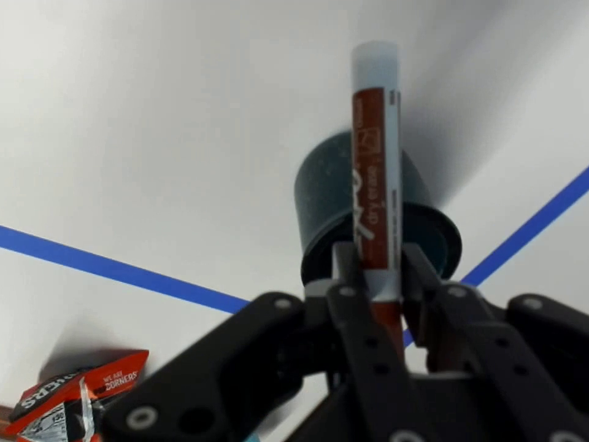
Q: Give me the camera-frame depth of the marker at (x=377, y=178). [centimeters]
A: That's 15.5 centimeters.
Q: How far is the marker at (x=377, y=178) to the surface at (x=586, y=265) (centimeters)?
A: Straight line: 41.4 centimeters.
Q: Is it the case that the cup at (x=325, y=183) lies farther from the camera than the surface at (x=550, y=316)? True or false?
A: True.
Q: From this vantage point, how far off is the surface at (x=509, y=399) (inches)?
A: Maybe 3.1 inches.
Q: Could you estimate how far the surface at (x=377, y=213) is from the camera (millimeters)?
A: 156 millimeters from the camera.
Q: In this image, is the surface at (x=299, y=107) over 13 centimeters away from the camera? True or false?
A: True.
